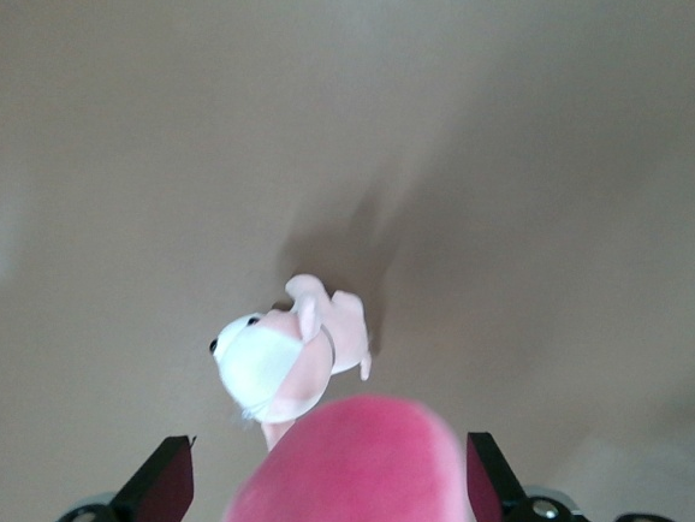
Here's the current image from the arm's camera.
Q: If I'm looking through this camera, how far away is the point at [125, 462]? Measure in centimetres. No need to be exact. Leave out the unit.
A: 66
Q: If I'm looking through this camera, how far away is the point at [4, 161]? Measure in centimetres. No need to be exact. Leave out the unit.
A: 53
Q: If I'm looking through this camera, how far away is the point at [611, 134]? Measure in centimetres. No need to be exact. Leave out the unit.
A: 48
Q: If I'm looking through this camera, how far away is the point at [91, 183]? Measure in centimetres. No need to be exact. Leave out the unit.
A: 53
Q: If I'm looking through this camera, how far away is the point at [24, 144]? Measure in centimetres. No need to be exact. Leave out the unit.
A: 52
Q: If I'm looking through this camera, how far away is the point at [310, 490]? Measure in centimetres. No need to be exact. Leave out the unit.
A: 25
